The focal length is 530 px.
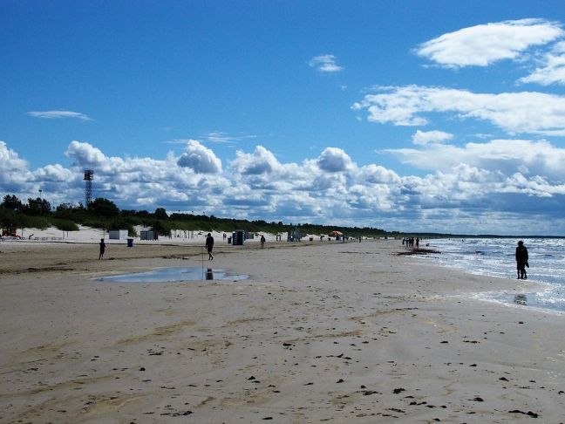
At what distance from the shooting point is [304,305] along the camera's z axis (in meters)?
13.8

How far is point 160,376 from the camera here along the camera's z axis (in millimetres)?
6867

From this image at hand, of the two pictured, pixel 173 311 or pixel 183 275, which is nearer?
pixel 173 311

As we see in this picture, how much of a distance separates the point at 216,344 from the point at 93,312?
4587mm

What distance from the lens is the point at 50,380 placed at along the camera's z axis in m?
6.64

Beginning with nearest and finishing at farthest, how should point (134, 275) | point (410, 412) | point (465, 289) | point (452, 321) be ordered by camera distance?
point (410, 412) → point (452, 321) → point (465, 289) → point (134, 275)

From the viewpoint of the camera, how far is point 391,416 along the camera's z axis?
528 cm

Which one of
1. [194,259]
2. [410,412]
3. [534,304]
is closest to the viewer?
[410,412]

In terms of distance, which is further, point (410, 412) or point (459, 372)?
point (459, 372)

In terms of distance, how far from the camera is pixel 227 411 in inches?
215

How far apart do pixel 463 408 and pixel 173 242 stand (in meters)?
74.6

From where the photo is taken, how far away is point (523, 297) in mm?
17390

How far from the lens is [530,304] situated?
15.7 metres

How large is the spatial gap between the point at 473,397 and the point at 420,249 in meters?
72.8

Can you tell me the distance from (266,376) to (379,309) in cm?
706

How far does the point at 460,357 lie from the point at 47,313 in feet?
29.4

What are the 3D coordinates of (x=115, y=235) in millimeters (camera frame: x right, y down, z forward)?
(-24904, 3587, 78562)

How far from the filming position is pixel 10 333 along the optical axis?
962cm

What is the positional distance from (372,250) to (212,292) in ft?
175

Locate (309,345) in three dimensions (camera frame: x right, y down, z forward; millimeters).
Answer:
(463, 2242, 8875)

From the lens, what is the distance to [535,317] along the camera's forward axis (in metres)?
12.6

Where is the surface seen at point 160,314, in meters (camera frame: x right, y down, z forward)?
(-2.78, 2.34, 12.05)

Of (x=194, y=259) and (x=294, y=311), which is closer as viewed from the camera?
(x=294, y=311)
